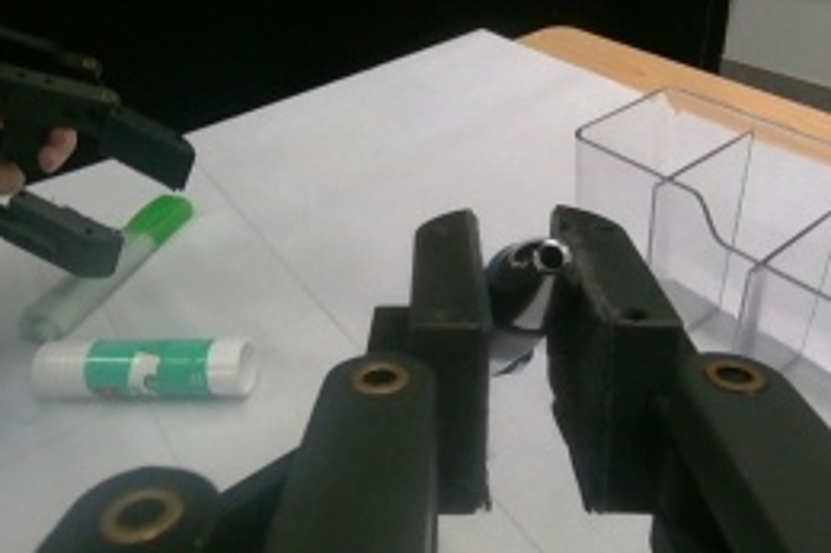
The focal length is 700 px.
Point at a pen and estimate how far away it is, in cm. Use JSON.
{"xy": [75, 298], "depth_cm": 36.3}
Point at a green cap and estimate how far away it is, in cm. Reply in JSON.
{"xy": [167, 209], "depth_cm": 42.2}
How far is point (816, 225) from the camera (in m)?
0.248
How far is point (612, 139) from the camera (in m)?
0.287
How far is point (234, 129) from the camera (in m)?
0.528
